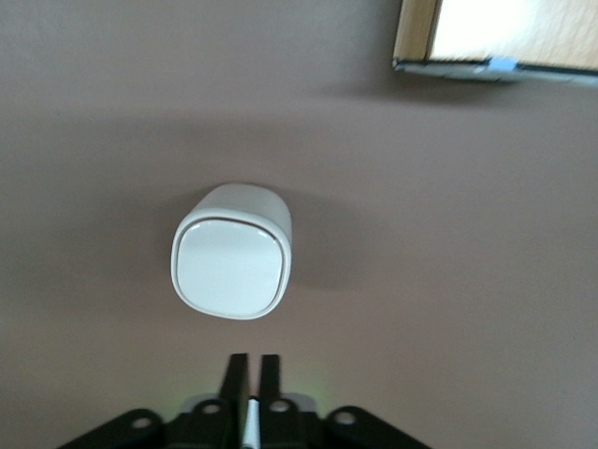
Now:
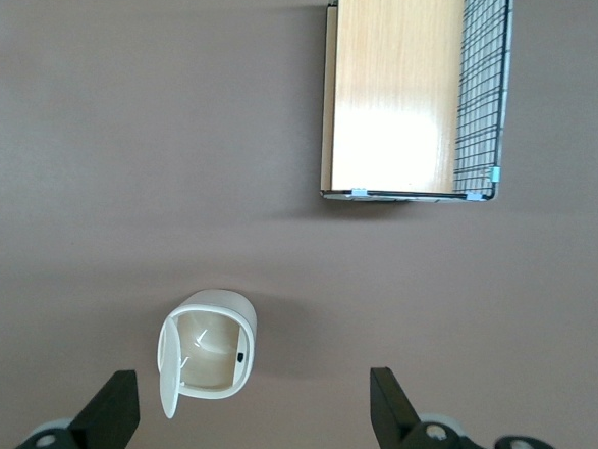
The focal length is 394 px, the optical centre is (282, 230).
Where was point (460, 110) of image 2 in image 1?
out of view
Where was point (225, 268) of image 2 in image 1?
[255, 158]
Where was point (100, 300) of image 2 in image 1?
[101, 188]
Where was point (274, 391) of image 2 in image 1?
[305, 301]
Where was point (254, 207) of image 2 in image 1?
[297, 77]
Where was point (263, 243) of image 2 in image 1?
[305, 128]
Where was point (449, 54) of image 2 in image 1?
out of view
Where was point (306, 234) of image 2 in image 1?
[363, 119]
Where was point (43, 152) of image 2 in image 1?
out of view
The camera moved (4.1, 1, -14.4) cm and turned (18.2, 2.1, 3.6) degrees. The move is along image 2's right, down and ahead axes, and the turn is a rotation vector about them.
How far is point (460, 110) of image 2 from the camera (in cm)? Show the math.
In image 1: out of view, so can't triangulate
Depth by eye ~ 49.1 cm
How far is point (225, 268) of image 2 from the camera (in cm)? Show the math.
In image 1: (255, 158)
Lens distortion: small
Corrected for the turn = (255, 158) rotated by (-18.2, -2.1, -3.6) degrees = (240, 286)
Parallax in y = 286 - 268 = 18 px
Pixels from centre = 286 - 230 = 56 px
Depth = (focal length * move down - pixels from centre * move ahead) / parallax = (394 * 1 - 56 * (-14.4)) / 18 = (394 - (-806.4)) / 18 = 1200.4 / 18 = 66.7 cm
